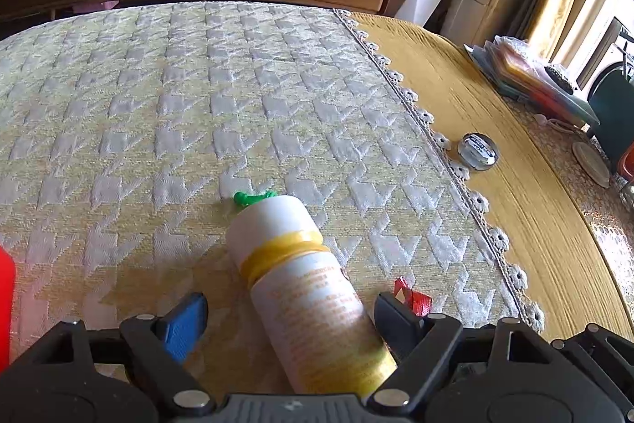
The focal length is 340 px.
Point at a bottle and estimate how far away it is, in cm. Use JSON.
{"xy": [327, 343], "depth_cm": 12.4}
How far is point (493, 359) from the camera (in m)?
0.07
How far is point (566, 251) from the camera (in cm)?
24.1
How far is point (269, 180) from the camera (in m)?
0.23
